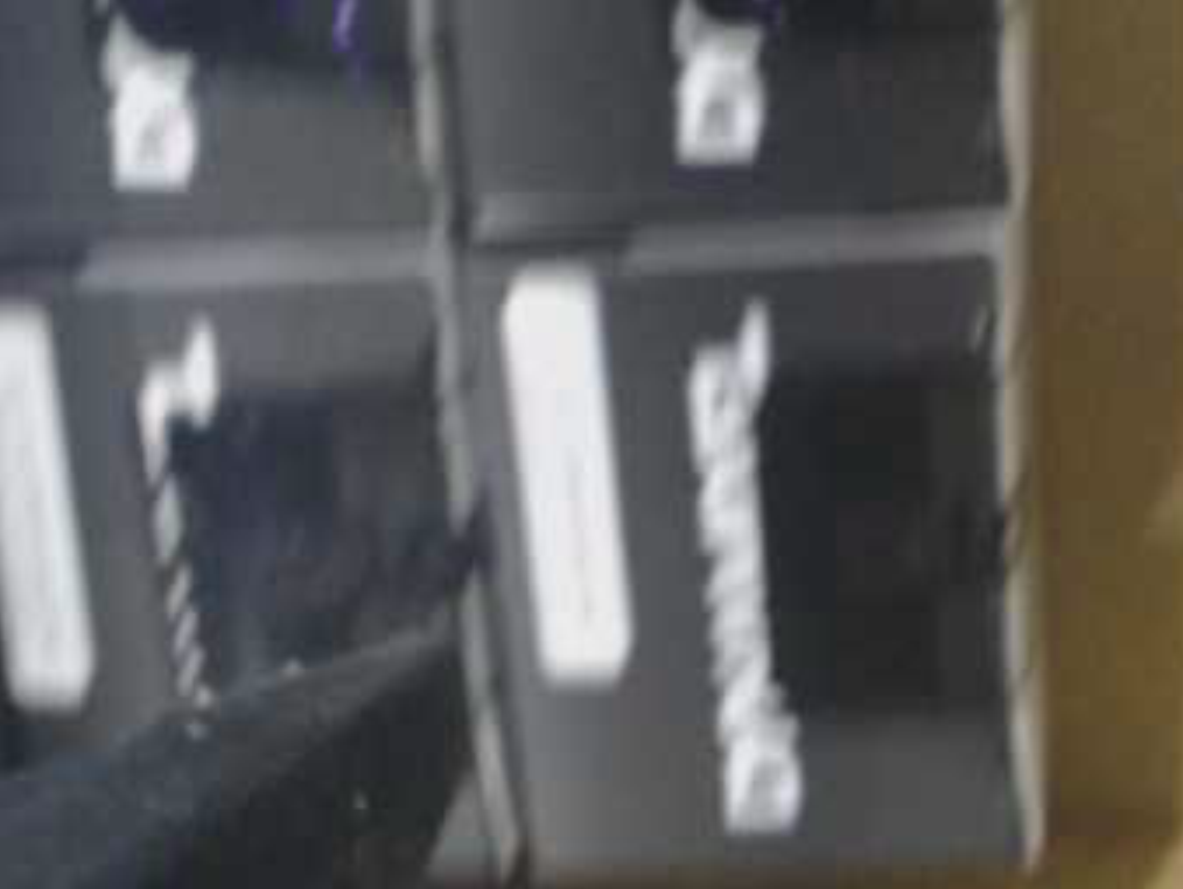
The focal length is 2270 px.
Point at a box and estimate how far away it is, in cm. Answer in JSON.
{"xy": [750, 554], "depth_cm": 20.3}
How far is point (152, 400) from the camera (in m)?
0.203
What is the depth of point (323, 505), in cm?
20.5
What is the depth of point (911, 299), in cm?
19.4
